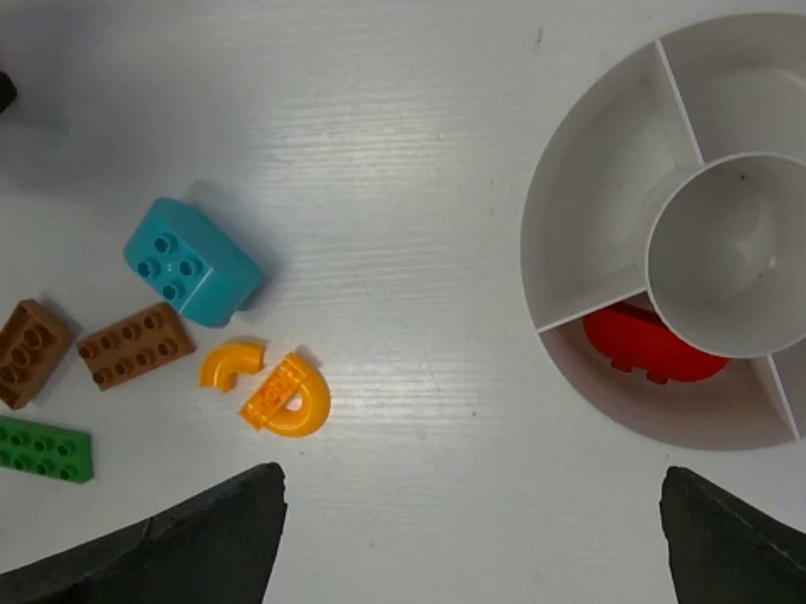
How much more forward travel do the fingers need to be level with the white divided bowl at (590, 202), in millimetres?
About 174 millimetres along the axis.

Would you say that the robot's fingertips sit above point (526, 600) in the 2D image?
Yes.

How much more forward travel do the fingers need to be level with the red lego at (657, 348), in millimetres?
About 109 millimetres along the axis.

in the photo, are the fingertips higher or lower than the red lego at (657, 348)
The fingertips are lower in the photo.

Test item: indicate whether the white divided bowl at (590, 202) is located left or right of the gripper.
I'd say right.

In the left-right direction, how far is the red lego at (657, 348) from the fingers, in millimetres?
Maybe 72 millimetres to the right.

